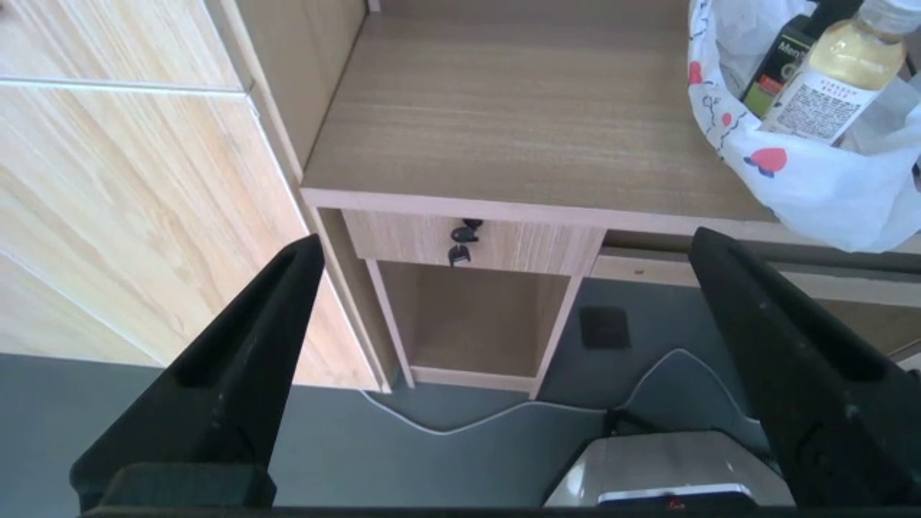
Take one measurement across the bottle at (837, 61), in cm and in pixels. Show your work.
True size ≈ 6.3 cm
Opposite edges: (816, 42), (875, 96)
Apparent size = √((875 - 816)² + (96 - 42)²) = 80 px
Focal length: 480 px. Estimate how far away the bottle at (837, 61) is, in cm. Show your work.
Depth = focal length × true size / apparent size = 480 × 6.3 / 80 = 37.8 cm
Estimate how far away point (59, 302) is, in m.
0.80
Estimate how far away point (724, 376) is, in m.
1.12
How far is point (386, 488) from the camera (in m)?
1.00
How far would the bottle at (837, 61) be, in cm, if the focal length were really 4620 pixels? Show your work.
Depth = focal length × true size / apparent size = 4620 × 6.3 / 80 = 363.8 cm
